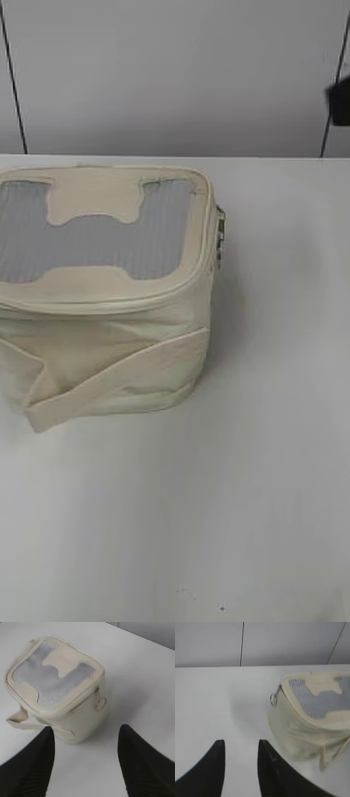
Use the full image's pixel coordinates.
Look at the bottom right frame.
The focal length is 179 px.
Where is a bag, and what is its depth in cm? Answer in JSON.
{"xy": [303, 727], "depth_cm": 33.9}
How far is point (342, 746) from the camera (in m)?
0.38
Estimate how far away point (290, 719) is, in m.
0.36
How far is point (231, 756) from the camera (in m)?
0.41
